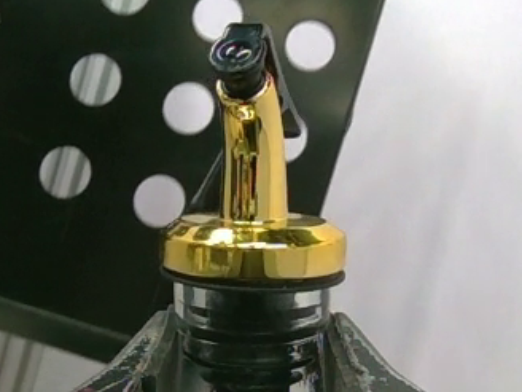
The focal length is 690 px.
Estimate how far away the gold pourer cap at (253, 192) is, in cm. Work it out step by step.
Actual size ≈ 4.8 cm
Opposite edges: (253, 24), (253, 284)
Apparent size = 284 − 24 = 260 px
Distance from the camera = focal length × actual size ÷ apparent size = 690 × 4.8 ÷ 260 = 12.7 cm
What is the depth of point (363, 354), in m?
0.118
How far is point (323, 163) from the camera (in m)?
0.305
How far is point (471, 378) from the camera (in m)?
0.388
